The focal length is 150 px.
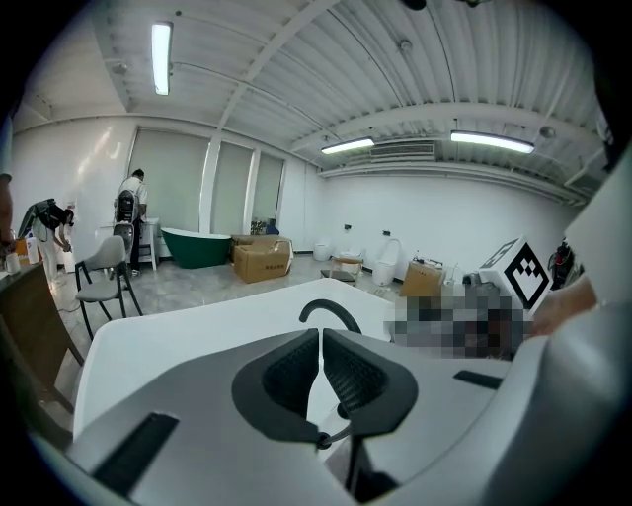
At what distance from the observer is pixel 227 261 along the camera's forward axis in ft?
9.350

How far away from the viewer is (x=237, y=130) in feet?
7.711

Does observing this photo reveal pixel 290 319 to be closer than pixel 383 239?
Yes

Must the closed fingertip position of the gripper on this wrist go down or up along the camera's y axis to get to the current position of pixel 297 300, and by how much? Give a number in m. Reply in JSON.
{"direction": "down", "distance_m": 0.251}

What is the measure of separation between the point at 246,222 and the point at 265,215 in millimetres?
559

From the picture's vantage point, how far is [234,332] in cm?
59.7

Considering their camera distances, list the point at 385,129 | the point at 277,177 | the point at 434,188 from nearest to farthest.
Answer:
the point at 385,129
the point at 434,188
the point at 277,177

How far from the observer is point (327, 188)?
15.029 feet

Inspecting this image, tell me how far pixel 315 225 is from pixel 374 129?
3084mm

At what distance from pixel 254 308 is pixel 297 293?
32.9 cm

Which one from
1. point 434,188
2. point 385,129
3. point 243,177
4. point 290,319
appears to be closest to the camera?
point 290,319

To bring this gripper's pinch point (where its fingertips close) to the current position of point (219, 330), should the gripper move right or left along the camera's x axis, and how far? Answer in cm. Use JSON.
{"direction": "left", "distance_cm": 45.8}

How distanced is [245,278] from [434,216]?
3.784m

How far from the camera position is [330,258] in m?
4.514

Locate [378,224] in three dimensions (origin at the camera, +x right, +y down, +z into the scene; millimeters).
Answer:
(1527, -754, 3552)

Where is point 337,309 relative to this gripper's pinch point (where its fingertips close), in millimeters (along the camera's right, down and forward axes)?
(35, 69, 209)

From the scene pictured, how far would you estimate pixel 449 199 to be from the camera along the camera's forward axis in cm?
238.5

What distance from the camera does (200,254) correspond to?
2.224m

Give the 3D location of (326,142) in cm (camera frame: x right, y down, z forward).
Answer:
(19.3, -250.1, 287.3)

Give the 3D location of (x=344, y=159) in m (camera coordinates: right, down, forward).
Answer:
(0.725, -2.619, 3.667)

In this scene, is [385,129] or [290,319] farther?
[385,129]

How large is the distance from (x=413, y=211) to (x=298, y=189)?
3.012 meters

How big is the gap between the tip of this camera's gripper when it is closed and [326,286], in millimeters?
1116

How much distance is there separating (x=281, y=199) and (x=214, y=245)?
2.102 m

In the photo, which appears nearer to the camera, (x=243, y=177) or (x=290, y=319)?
(x=290, y=319)

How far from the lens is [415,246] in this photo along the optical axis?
2.980 meters

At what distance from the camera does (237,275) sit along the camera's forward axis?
2.346 meters
